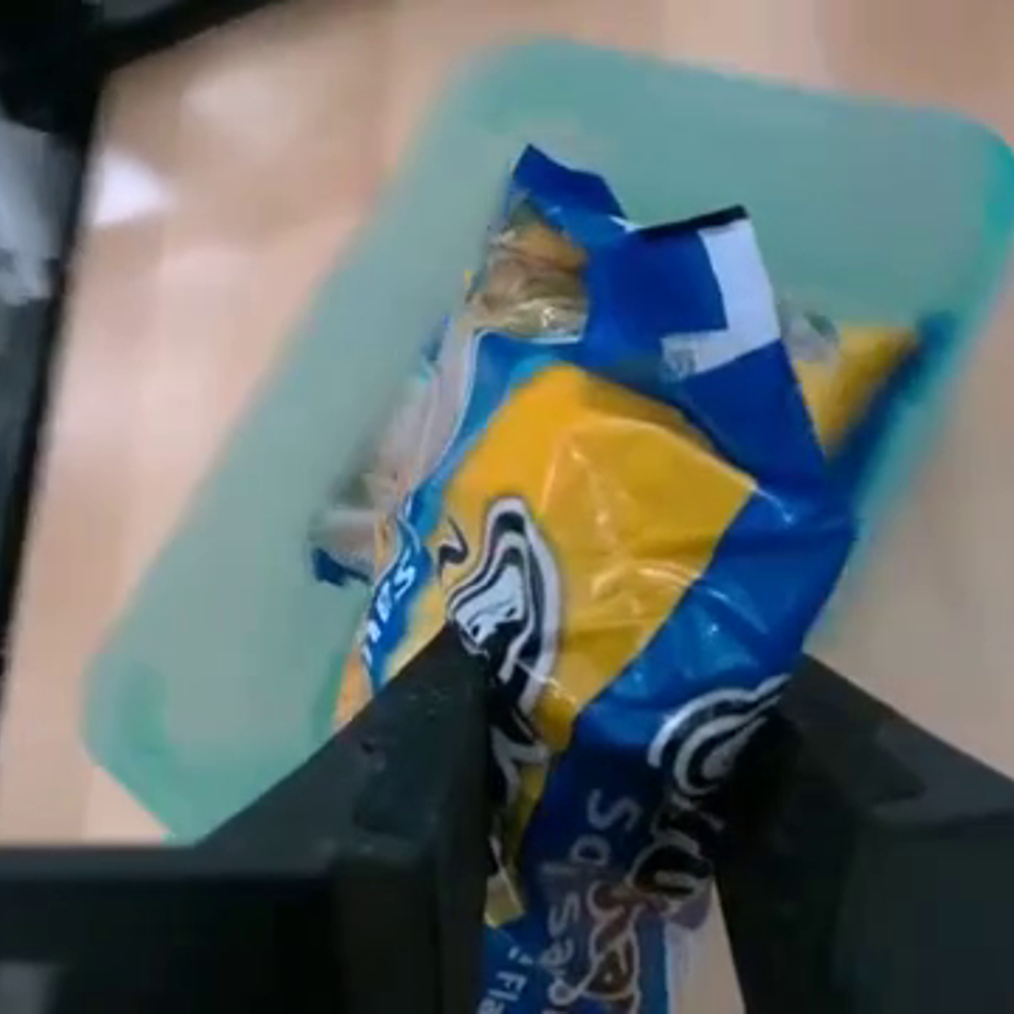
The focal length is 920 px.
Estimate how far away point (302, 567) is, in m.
0.273
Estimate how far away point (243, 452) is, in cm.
29.7
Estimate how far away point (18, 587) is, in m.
0.322
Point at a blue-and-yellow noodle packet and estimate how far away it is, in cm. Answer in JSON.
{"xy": [615, 533], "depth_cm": 8.3}
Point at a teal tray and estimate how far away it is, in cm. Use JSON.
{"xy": [877, 184], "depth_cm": 23.5}
